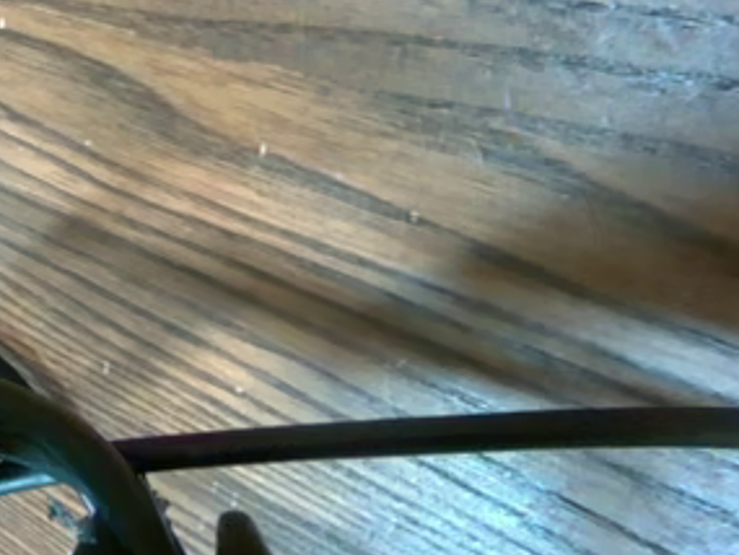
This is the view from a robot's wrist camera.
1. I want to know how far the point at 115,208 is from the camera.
13.8 centimetres
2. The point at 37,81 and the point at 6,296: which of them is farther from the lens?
the point at 6,296
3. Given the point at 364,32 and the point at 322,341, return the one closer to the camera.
the point at 364,32
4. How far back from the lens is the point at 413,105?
10.9 centimetres
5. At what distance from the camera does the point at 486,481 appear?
12.5 centimetres
